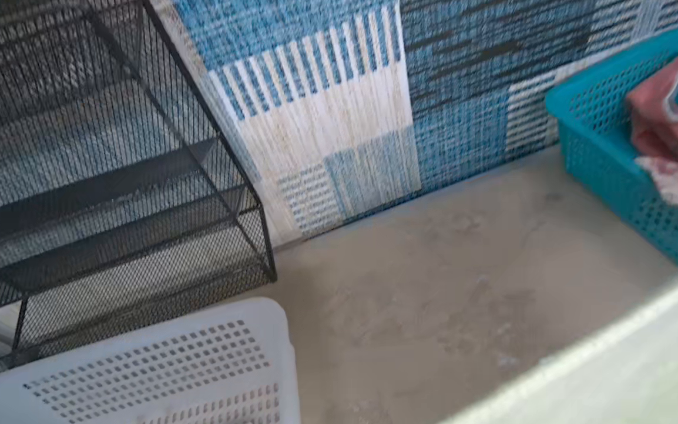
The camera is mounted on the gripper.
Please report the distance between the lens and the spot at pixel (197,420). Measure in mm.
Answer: About 454 mm from the camera.
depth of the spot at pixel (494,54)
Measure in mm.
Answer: Looks like 505 mm.
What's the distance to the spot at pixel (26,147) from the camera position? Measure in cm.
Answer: Its depth is about 45.1 cm.
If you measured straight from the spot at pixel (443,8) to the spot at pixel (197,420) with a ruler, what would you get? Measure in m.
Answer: The distance is about 0.520 m.
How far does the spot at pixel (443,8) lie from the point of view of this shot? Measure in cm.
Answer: Approximately 45.5 cm.
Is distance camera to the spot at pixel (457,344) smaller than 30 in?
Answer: yes
